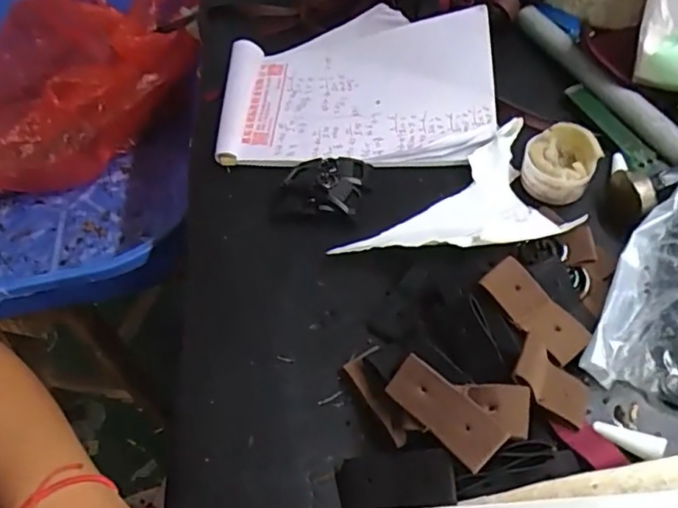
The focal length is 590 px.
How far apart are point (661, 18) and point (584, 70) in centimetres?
6.4

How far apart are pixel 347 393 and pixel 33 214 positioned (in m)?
0.692

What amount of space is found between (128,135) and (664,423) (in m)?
0.768

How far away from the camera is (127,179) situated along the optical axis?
0.875 m

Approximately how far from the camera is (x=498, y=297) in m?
0.330

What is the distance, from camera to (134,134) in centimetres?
85.3

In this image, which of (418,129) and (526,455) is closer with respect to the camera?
(526,455)

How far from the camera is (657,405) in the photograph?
328 mm

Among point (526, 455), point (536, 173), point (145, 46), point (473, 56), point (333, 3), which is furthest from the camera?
point (145, 46)

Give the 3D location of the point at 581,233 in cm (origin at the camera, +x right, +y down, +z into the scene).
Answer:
(14.8, -1.3, 36.3)

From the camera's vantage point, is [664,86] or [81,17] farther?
[81,17]

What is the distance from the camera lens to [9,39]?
3.068 ft

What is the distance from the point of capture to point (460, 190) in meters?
0.422

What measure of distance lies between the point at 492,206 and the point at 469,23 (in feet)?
0.510

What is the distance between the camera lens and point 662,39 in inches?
16.56

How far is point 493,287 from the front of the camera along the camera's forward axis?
331 mm

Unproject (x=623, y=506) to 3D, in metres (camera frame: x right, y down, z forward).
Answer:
(0.122, 0.109, 0.256)

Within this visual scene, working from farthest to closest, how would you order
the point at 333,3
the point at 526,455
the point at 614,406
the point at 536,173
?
1. the point at 333,3
2. the point at 536,173
3. the point at 614,406
4. the point at 526,455

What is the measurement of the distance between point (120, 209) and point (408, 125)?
20.45 inches

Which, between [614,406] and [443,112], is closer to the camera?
[614,406]

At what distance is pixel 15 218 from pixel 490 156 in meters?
0.723

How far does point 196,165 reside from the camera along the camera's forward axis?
48.8cm

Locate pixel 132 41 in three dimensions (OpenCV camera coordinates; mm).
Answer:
(-273, -282, 771)
